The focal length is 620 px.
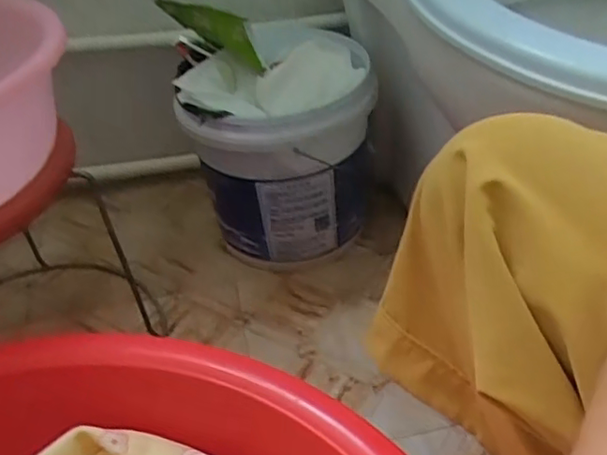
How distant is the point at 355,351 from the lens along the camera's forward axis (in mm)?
764

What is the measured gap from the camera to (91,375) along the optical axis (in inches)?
20.45

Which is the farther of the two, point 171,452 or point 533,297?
point 171,452

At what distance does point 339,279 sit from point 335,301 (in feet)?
0.13

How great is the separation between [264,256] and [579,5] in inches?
19.76

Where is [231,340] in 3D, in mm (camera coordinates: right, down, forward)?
(-94, 147, 812)

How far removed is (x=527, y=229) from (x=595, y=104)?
0.570 ft

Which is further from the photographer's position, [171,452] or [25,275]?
[25,275]

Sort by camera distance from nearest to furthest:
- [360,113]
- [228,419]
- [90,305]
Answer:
[228,419] → [360,113] → [90,305]

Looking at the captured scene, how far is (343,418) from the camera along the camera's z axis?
469mm

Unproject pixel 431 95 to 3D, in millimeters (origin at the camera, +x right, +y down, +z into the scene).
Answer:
(133, -136, 645)

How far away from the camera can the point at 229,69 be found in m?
0.76

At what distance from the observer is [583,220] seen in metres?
0.33

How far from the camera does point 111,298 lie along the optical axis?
0.88 m

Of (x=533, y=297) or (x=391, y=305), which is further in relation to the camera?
(x=391, y=305)

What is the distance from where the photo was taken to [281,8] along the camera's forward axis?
96.9cm

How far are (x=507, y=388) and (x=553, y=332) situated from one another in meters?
0.04

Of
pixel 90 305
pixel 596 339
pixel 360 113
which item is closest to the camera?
pixel 596 339

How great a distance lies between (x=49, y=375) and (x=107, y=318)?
0.31 m

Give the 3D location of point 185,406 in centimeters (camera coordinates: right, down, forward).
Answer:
(-9.8, 14.9, 51.8)

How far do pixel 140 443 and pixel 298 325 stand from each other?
0.32 m

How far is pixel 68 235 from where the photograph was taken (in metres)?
0.97

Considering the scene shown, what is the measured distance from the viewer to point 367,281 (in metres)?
0.87
